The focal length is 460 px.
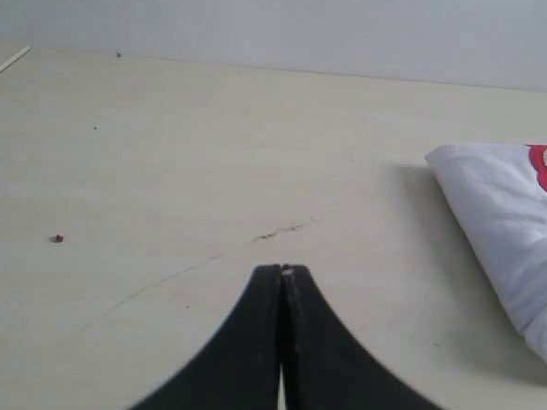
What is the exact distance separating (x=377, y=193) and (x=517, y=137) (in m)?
0.230

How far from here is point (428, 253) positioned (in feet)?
1.251

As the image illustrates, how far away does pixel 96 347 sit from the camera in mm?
299

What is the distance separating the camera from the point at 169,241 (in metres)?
0.374

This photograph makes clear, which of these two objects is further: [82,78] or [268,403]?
[82,78]

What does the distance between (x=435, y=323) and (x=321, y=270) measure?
8.8cm

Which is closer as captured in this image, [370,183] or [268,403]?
[268,403]

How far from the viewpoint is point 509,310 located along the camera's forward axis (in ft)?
1.044

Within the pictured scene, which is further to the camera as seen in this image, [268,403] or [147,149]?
[147,149]

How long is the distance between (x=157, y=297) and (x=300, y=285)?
24.9 centimetres

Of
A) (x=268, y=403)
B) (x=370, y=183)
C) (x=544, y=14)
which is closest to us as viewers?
(x=268, y=403)

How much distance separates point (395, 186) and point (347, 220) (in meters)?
0.077

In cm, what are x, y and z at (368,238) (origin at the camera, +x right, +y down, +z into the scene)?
(8.1, 2.8, 39.1)

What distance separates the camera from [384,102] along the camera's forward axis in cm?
59.9

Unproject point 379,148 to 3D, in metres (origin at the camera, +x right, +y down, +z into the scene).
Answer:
(0.117, -0.062, 0.505)

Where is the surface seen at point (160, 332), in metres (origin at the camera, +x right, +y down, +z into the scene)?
(-0.074, 0.083, 0.310)

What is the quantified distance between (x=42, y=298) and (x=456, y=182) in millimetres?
347

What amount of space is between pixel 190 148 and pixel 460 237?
0.275 metres

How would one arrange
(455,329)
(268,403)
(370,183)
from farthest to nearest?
1. (370,183)
2. (455,329)
3. (268,403)

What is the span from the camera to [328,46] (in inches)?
25.07

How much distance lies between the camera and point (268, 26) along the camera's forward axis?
623 mm

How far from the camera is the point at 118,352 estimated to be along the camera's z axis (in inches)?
11.70

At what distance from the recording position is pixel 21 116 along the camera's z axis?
0.511 metres
